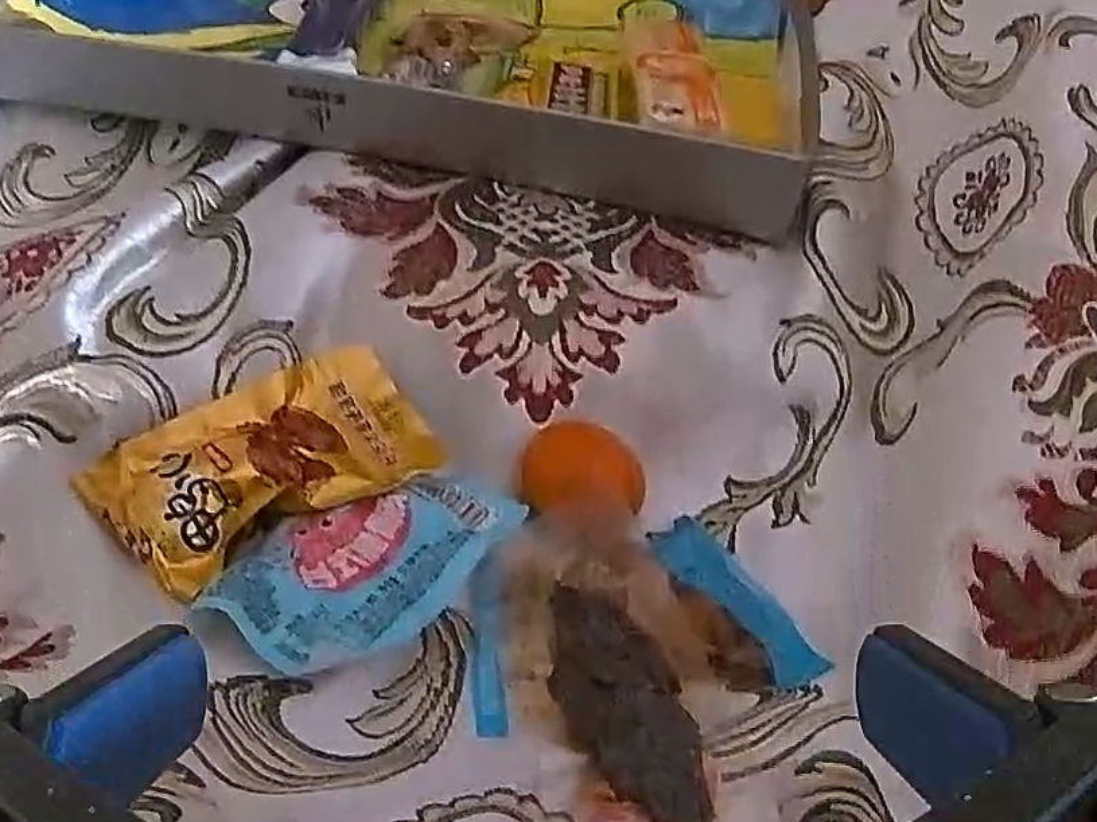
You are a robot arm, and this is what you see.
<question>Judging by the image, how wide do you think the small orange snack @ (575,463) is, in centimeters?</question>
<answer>around 3.6 centimeters</answer>
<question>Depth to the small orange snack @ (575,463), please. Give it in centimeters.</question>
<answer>around 29.6 centimeters</answer>
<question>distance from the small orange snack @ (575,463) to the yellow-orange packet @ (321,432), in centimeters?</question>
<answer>around 7.9 centimeters</answer>
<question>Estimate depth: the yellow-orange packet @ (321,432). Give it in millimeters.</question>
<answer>around 308 millimeters</answer>
